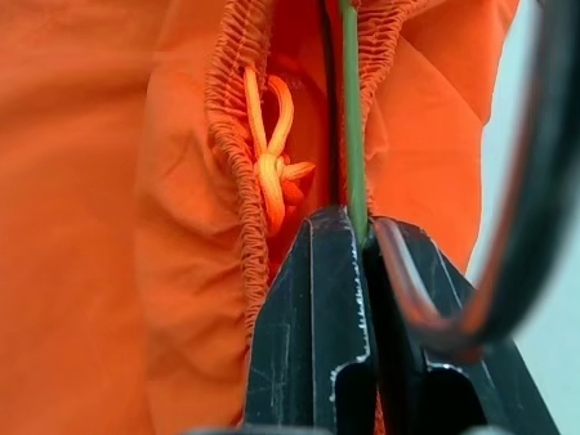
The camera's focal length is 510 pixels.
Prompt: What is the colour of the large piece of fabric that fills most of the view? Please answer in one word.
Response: Orange

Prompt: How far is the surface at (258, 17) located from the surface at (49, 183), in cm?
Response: 12.9 centimetres

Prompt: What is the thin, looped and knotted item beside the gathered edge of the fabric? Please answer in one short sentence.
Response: It is a cord tied in a knot, like a drawstring.

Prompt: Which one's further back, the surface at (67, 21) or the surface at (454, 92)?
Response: The surface at (67, 21)

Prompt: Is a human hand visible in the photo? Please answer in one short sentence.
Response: No, no human hand is visible in the photo.

